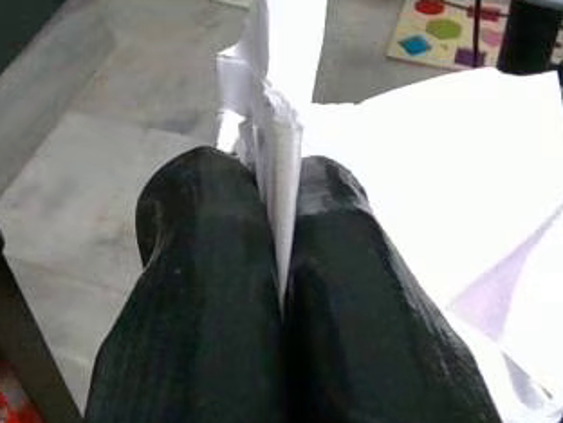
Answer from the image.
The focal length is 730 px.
How far is the crumpled white paper at <430, 214> from where the picture was taken, in inches? Tell me briefly.
=> Approximately 5.1 in.
Would you say the surface at <27, 311> lies more than 30 in from where the camera is? Write 1 for yes and 0 for no.
=> 0
camera to the surface at <392, 8> distance pls
Give it in inches. Tell me briefly.
=> It's roughly 50.4 in from the lens.
Are the camera and the surface at <55, 304> less than 24 in apart? Write 1 for yes and 0 for no.
=> 0
Does the camera see the surface at <560, 333> at a greater distance than the surface at <235, 134>? Write 1 for yes and 0 for no.
=> 1
I'm wondering how far the surface at <462, 107> is from the crumpled white paper at <430, 214>. Give it in inches. Tell me briefly.
=> approx 0.8 in
Along the viewing direction, how far away is the surface at <473, 208>, in inches? Tell me briefly.
=> 5.3 in from the camera.
